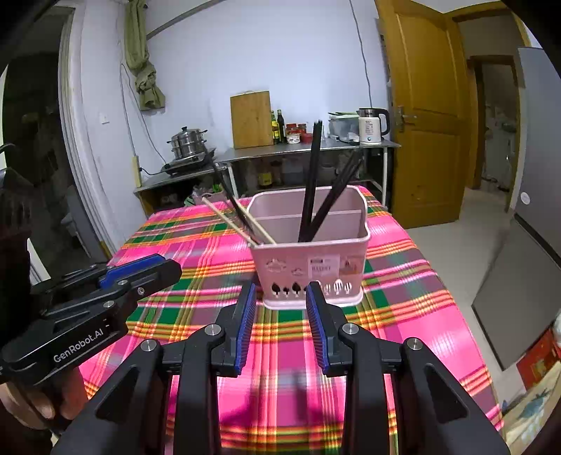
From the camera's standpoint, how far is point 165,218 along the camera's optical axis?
0.669m

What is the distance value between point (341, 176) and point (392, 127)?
4.717 ft

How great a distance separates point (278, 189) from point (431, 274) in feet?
4.829

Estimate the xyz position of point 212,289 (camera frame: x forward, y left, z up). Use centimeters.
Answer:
(35.1, 11.6, -9.4)

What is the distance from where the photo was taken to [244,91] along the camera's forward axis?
1.410m

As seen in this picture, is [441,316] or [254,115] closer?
[441,316]

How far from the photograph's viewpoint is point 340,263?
0.253 meters

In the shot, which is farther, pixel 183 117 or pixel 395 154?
pixel 183 117

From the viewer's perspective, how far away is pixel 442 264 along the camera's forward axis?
1200 mm

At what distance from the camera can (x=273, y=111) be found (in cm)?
148.8

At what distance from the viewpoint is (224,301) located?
325mm

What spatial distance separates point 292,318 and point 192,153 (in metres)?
1.427

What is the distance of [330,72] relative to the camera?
1.303 metres

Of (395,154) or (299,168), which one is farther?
(299,168)

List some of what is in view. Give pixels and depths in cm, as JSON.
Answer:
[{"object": "pink plastic utensil holder", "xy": [312, 270], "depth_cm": 26.2}]

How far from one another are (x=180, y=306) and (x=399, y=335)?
340mm

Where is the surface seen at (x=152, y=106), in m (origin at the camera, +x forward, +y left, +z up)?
(1.342, 1.069, 1.083)

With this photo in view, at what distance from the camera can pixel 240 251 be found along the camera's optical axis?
1.436 feet
